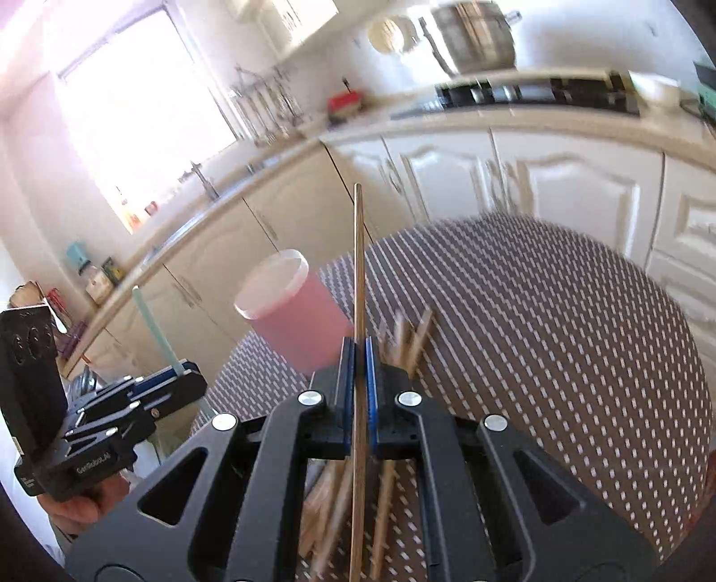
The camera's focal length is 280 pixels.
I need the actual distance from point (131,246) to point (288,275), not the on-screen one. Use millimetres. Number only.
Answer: 1615
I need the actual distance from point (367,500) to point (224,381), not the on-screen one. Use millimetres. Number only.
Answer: 255
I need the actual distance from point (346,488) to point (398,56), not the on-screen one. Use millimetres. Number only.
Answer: 1599
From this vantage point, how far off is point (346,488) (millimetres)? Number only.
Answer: 166
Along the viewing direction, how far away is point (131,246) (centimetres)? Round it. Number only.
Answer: 121
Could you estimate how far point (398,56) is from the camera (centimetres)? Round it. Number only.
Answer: 108
